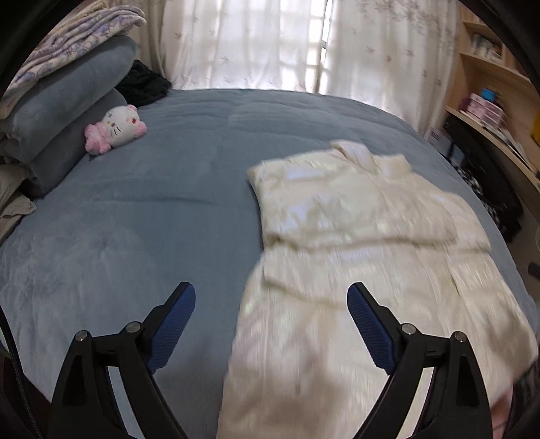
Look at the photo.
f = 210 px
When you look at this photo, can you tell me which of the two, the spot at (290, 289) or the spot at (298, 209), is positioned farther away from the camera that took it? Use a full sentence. Comparing the spot at (290, 289) with the spot at (298, 209), the object at greater depth is the spot at (298, 209).
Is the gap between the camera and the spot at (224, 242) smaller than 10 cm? No.
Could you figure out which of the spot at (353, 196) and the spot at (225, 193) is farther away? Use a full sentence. Comparing the spot at (225, 193) and the spot at (353, 196), the more distant object is the spot at (225, 193).
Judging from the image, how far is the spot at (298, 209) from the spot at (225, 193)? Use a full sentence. The straight-line distance between the spot at (298, 209) and the spot at (225, 193) is 15.1 cm.
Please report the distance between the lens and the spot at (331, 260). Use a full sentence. Along the camera's viewing axis, the spot at (331, 260) is 26.2 cm out.
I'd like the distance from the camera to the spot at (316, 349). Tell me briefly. The depth of the spot at (316, 349) is 17.7 cm.
